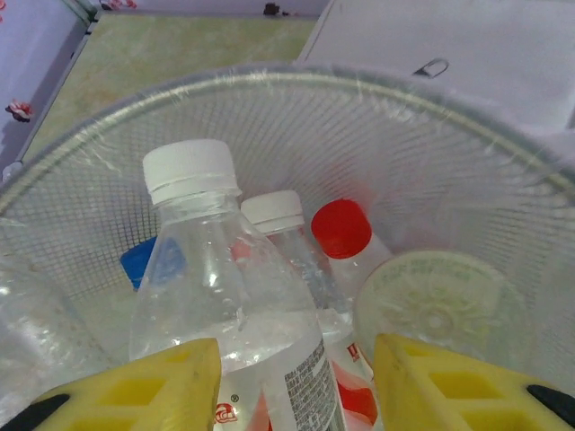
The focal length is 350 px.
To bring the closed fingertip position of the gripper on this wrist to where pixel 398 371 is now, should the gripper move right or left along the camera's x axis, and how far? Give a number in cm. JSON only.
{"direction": "right", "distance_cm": 2.1}

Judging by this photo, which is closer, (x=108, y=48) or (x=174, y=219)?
(x=174, y=219)

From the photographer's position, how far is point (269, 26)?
1.679ft

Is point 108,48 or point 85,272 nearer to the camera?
point 85,272

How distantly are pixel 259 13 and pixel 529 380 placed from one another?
59.7cm

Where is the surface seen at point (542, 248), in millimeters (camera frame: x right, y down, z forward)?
(73, 9, 100)

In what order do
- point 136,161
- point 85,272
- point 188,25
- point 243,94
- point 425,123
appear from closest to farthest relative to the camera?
point 425,123
point 243,94
point 136,161
point 85,272
point 188,25

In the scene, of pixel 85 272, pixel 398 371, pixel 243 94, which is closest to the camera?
pixel 398 371

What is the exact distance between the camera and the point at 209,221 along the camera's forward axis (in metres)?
0.118

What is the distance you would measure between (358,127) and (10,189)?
13.8 cm

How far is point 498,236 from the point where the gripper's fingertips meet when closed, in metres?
0.075

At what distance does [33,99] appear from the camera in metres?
0.645

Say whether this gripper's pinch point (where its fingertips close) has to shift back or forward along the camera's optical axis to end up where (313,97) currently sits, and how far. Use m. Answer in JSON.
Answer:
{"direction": "forward", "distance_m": 0.027}

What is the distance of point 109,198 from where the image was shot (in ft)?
0.533

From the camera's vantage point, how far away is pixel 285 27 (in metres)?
0.502

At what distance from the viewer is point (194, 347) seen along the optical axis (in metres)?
0.083

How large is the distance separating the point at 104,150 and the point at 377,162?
10.9cm

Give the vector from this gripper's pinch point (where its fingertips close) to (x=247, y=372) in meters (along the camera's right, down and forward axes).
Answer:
(-0.015, 0.011, 0.012)

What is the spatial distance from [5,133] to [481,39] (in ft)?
2.445

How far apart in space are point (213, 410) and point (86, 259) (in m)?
0.128

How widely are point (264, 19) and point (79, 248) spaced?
472 mm

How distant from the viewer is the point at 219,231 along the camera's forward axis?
0.388 ft

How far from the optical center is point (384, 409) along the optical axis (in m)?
0.082

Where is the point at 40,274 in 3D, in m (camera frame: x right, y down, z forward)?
(-0.116, 0.027, 0.161)

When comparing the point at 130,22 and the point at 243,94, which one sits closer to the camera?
the point at 243,94

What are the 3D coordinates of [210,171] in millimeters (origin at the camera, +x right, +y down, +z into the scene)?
(-27, -15, 118)

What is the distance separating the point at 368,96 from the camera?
0.110m
